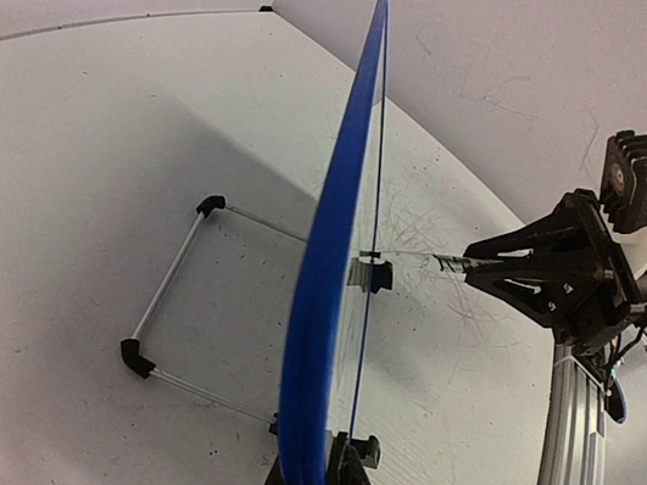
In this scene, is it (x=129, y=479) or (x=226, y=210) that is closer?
(x=129, y=479)

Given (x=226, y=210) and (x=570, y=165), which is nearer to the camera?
(x=226, y=210)

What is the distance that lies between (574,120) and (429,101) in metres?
0.26

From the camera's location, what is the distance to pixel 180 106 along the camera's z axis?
1.287 feet

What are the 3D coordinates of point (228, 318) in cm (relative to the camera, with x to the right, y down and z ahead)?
(-6.5, 5.2, 27.5)

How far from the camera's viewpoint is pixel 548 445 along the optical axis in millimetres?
353

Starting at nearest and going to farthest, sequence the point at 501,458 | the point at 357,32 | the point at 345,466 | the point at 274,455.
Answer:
1. the point at 345,466
2. the point at 274,455
3. the point at 501,458
4. the point at 357,32

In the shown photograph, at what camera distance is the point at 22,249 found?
22.1cm

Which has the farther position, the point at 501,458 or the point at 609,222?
the point at 501,458

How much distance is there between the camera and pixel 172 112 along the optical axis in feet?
1.25

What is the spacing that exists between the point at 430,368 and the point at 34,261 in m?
0.32

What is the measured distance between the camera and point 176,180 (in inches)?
12.89

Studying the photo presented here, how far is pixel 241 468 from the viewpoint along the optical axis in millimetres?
214

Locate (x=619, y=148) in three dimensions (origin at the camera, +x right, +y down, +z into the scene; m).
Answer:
(0.146, -0.047, 0.166)

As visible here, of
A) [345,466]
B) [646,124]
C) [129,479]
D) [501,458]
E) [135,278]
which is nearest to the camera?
[345,466]

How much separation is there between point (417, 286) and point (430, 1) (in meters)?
0.51

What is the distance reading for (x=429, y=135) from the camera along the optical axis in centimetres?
67.6

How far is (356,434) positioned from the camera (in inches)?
10.39

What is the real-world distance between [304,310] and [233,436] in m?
0.21

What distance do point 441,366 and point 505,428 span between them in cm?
9.3

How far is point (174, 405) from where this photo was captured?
218mm

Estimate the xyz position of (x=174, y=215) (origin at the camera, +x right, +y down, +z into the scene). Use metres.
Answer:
(-0.114, -0.021, 0.305)

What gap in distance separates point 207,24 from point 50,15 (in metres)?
0.24
